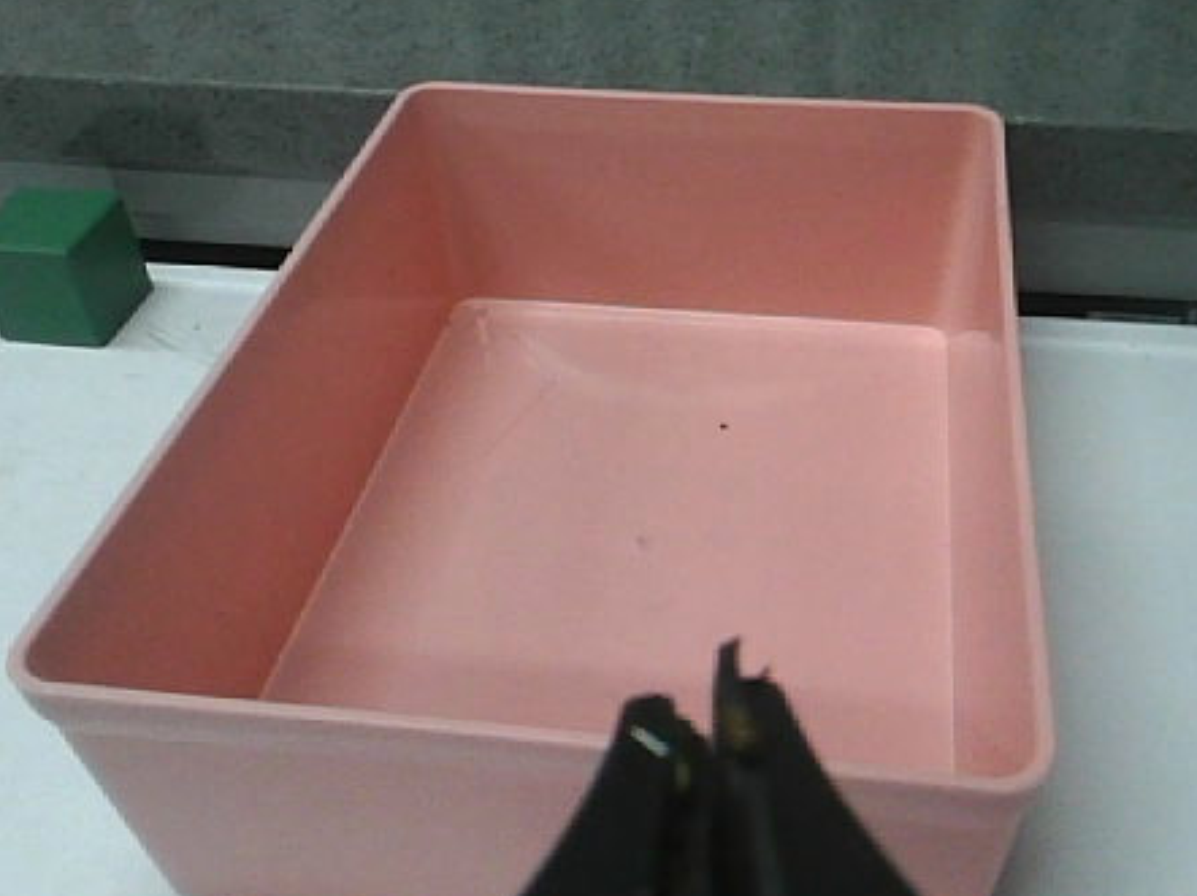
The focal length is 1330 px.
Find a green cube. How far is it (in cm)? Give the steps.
Location: (55, 258)
Edge pixels: (58, 190), (58, 342)
Span in pixels = 342 − 190 = 152 px
True span ≈ 6.6 cm
Distance from the camera = focal length × true span ÷ span in pixels = 1330 × 6.6 ÷ 152 = 57.8 cm
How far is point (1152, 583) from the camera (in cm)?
46.5
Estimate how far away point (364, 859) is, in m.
0.342
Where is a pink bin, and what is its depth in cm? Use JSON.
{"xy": [610, 385], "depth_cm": 55.1}
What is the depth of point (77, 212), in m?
0.577
